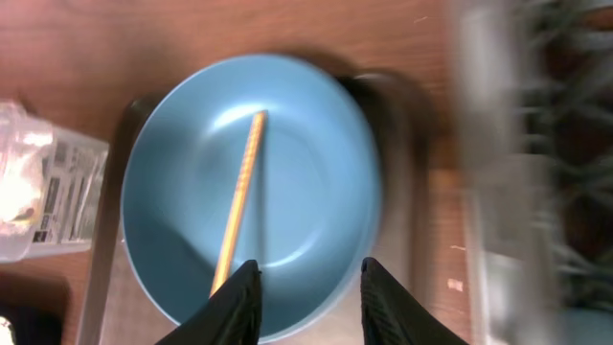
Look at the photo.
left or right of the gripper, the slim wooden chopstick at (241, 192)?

Left.

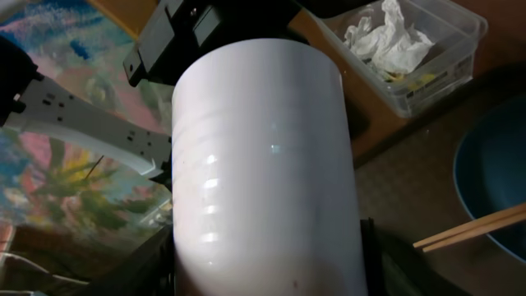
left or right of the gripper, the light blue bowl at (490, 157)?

Right.

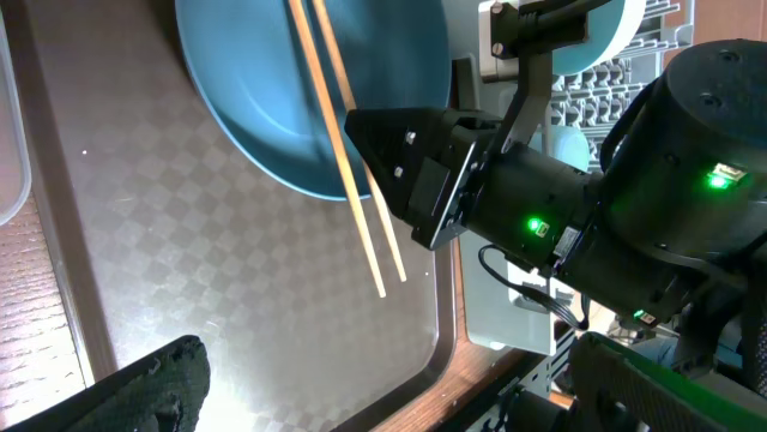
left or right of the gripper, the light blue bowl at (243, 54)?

Left.

